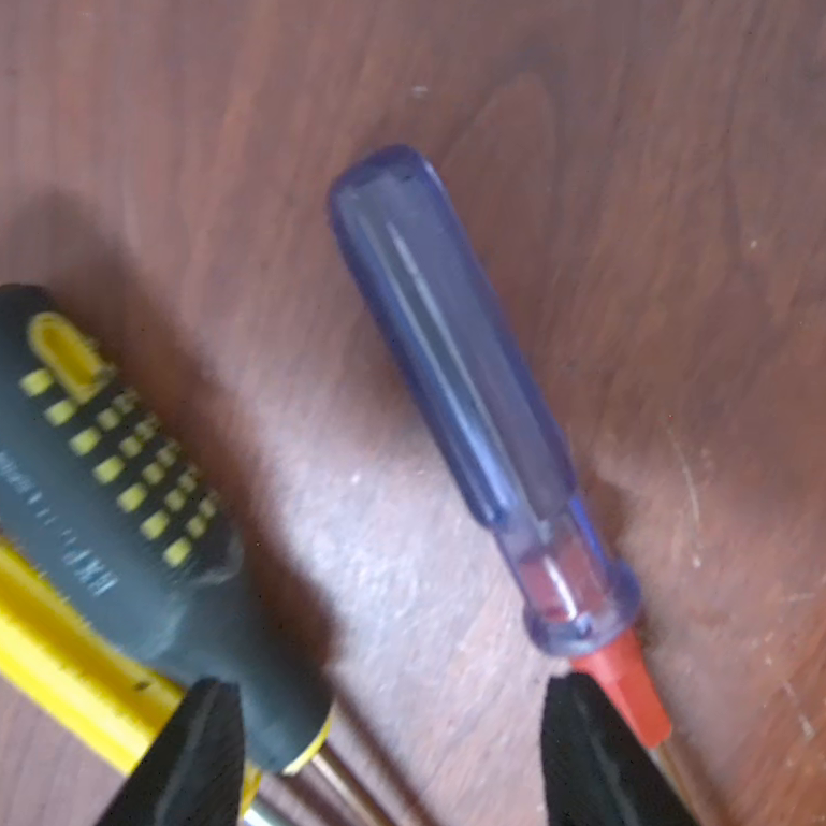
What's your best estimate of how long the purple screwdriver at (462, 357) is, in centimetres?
10.8 cm
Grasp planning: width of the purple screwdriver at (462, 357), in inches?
0.8 in
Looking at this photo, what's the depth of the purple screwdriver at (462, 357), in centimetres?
11.4 cm
